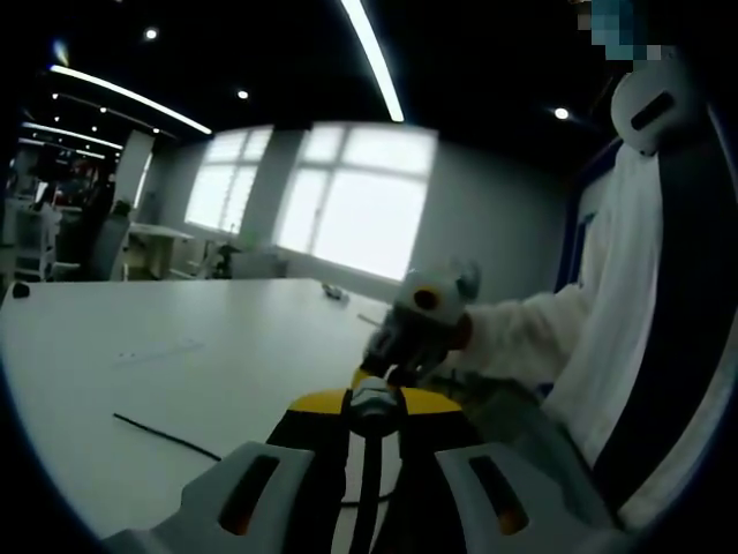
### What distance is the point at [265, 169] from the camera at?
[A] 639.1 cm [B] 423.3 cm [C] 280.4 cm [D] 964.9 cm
C

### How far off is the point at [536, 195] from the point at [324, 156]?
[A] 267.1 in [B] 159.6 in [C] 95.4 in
C

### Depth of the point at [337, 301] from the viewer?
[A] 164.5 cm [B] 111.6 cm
A

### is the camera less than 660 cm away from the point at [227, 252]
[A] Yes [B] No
A

